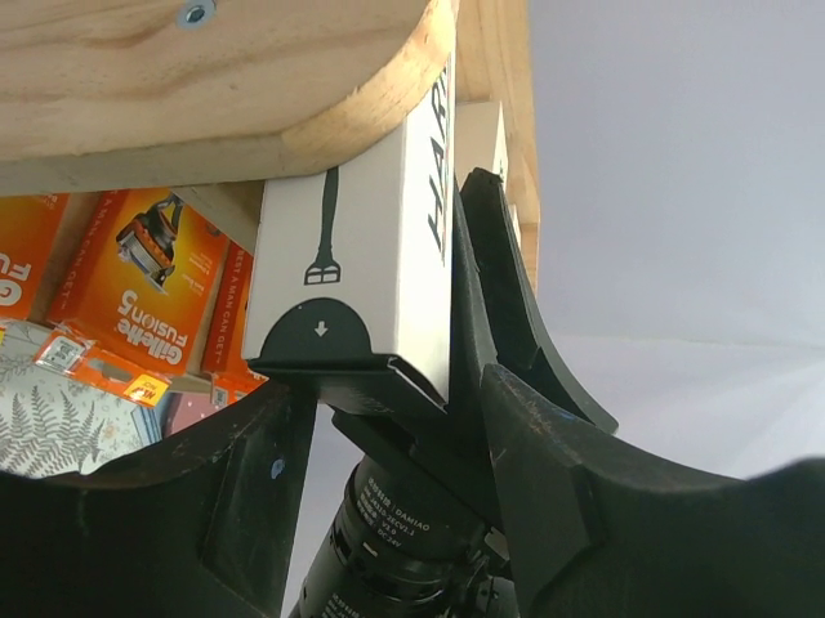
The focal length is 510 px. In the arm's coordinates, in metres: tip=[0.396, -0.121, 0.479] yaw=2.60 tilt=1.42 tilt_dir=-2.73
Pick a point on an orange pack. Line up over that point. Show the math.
Orange pack: at (133, 295)
Spot straight below the gripper: (397, 374)
Error right in the image ≈ 0.128 m (as if seen from straight overhead; perspective puts the point's pixel left of the landing spot)
Error up in the image ≈ 0.040 m
Image right, in the arm's axes = (cos(yaw), sin(yaw)) = (cos(2.60), sin(2.60)) = (-0.857, 0.516)
Image up, in the arm's axes = (-sin(yaw), cos(yaw)) = (-0.516, -0.857)
Move = error right × image right + error up × image up = 0.128 × (-0.857, 0.516) + 0.040 × (-0.516, -0.857) = (-0.130, 0.032) m
New position = tip + move = (0.396, -0.121) + (-0.130, 0.032) = (0.266, -0.089) m
Length of the move = √((-0.130)² + 0.032²) = 0.134 m
Lined up already (within 0.02 m)? 0.134 ≥ 0.02, so no
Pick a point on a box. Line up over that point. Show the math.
Box: at (348, 321)
Spot straight below the gripper: (397, 374)
Error right in the image ≈ -0.054 m
Error up in the image ≈ 0.013 m
Image right, in the arm's axes = (cos(yaw), sin(yaw)) = (cos(2.60), sin(2.60)) = (-0.857, 0.516)
Image up, in the arm's axes = (-sin(yaw), cos(yaw)) = (-0.516, -0.857)
Move = error right × image right + error up × image up = -0.054 × (-0.857, 0.516) + 0.013 × (-0.516, -0.857) = (0.040, -0.039) m
New position = tip + move = (0.396, -0.121) + (0.040, -0.039) = (0.436, -0.160) m
Length of the move = √(0.040² + (-0.039)²) = 0.056 m
Lined up already (within 0.02 m)? 0.056 ≥ 0.02, so no
